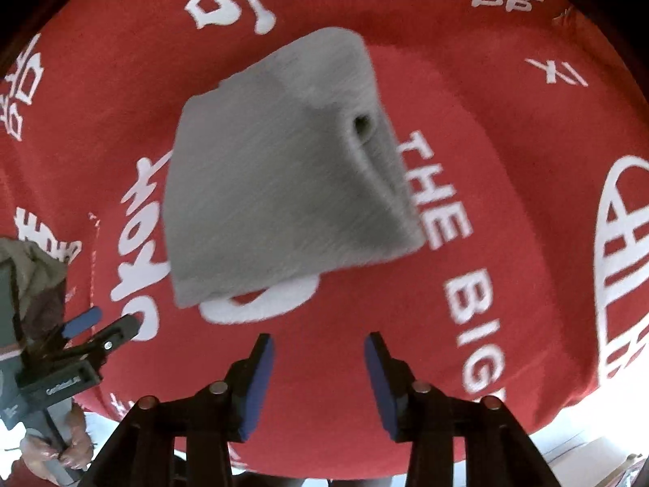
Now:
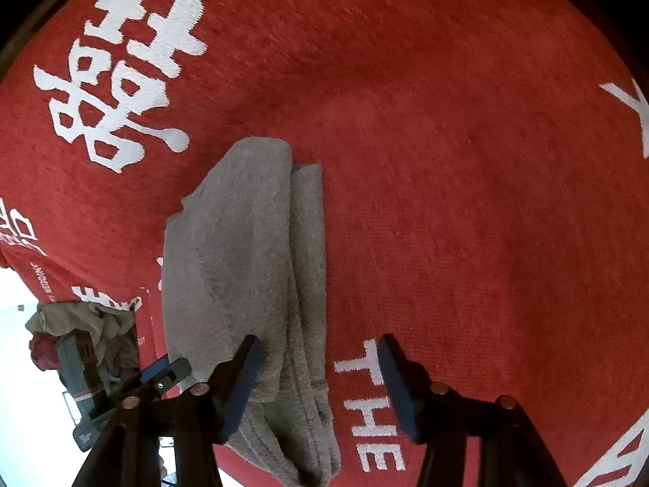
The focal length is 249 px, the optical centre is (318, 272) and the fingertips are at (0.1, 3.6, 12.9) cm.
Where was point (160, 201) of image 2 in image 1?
[199, 75]
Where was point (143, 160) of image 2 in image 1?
[227, 27]
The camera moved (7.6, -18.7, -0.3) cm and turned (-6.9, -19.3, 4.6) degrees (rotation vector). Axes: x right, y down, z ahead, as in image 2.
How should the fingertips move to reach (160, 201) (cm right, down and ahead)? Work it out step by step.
In image 1: (199, 75)
Lens distortion: too large to triangulate
Estimated depth: about 22.6 cm
Right of the camera: about -17.4 cm
Down from the camera: about -7.8 cm
Offset = (right, down, depth) - fingertips = (-17.4, -7.8, 22.6) - (0.1, 3.6, 12.9) = (-17.5, -11.4, 9.7) cm
Would closing now pinch that exact spot? no
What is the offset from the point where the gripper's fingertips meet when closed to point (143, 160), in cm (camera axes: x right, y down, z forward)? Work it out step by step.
In image 1: (227, 27)
Lens distortion: too large to triangulate
Estimated depth: about 16.0 cm
Right of the camera: about -15.2 cm
Down from the camera: about -9.7 cm
Offset = (right, down, depth) - fingertips = (-15.2, -9.7, 16.0) - (0.1, 3.6, 12.9) = (-15.3, -13.3, 3.1) cm
Would closing now pinch that exact spot? no
